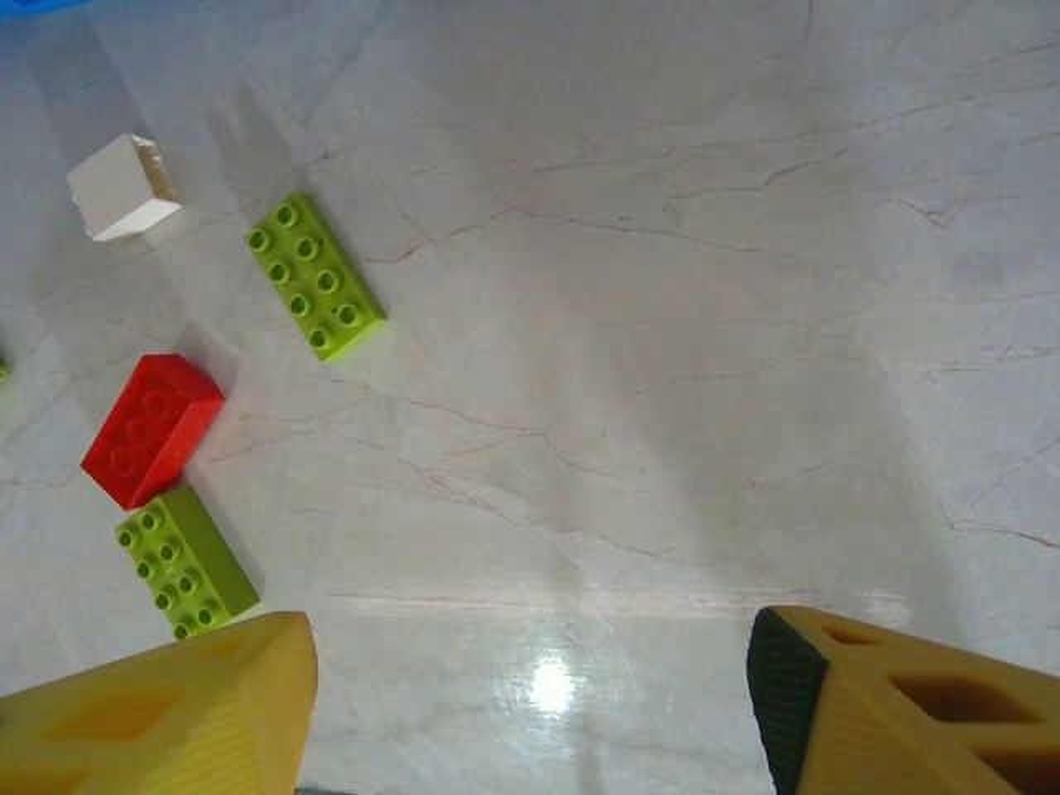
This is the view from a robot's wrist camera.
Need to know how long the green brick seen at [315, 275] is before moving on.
About 6.2 cm
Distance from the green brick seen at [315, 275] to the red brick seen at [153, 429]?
About 9.9 cm
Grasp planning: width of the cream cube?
About 4.0 cm
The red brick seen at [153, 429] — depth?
About 27.5 cm
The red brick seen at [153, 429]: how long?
About 6.9 cm
